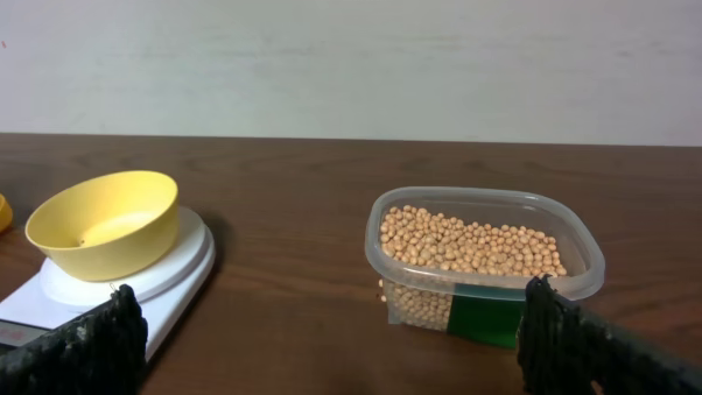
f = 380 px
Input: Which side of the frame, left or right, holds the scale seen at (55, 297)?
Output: left
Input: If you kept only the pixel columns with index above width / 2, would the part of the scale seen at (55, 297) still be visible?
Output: no
